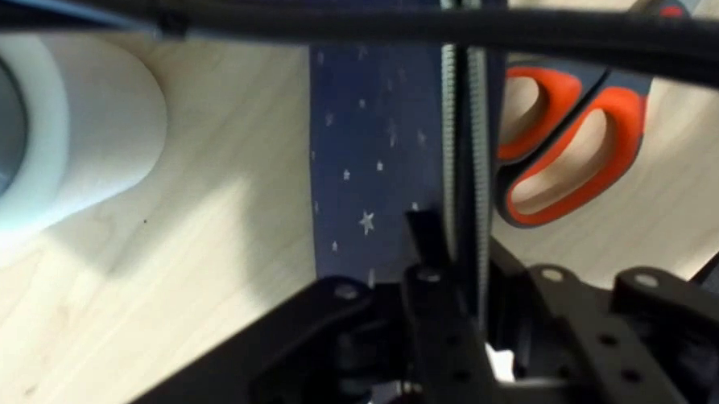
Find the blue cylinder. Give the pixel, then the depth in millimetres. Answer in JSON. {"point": null, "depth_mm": null}
Give the pixel coordinates of a white cylinder. Answer in JSON. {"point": [103, 119]}
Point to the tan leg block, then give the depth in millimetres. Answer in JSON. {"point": null, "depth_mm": null}
